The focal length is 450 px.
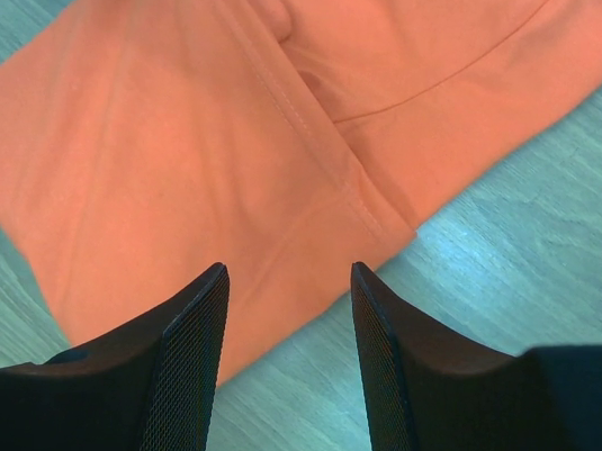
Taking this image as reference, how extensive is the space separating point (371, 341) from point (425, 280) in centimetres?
14.5

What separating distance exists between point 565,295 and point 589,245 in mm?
28

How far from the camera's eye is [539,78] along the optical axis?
218 millimetres

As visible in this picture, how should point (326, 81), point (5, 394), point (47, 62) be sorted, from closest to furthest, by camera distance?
point (5, 394) < point (326, 81) < point (47, 62)

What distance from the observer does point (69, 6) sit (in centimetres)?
26.4

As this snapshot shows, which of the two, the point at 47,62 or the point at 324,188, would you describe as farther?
the point at 47,62

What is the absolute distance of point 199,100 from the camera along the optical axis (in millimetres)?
254

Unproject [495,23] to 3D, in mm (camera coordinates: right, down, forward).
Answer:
(101, -105, 227)

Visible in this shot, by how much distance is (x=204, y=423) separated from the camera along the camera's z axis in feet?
0.381

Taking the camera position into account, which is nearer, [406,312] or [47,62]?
[406,312]

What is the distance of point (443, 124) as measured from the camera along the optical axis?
23.3 cm

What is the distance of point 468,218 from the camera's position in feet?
0.772

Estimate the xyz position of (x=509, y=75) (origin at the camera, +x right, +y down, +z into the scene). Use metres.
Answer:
(0.106, -0.076, 0.223)

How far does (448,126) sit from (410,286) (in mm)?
88

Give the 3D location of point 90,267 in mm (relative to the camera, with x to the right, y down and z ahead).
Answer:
(-126, 25, 267)

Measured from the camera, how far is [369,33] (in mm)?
238

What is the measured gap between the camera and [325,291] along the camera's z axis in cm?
24.7

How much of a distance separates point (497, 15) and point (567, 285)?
14.5 centimetres

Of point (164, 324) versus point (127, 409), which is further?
point (164, 324)

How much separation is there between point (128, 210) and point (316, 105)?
0.411 feet

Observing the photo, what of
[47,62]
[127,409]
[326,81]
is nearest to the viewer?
[127,409]

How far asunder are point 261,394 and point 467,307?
125mm

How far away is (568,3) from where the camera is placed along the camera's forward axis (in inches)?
8.47
